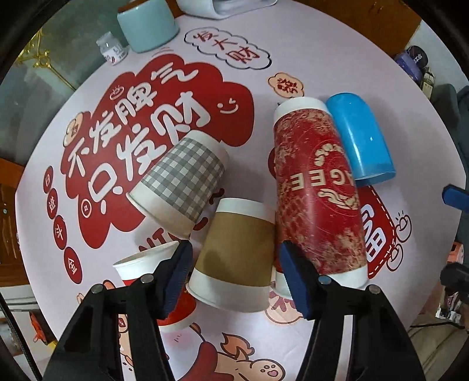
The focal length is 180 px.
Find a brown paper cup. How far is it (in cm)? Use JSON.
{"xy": [232, 274], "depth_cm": 12.0}
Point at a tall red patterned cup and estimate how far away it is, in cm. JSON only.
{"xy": [318, 214], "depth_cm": 11.3}
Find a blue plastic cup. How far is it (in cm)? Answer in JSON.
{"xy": [365, 147], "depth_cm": 13.5}
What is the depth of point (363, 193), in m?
0.184
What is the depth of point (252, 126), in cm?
20.6
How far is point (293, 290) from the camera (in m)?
0.082
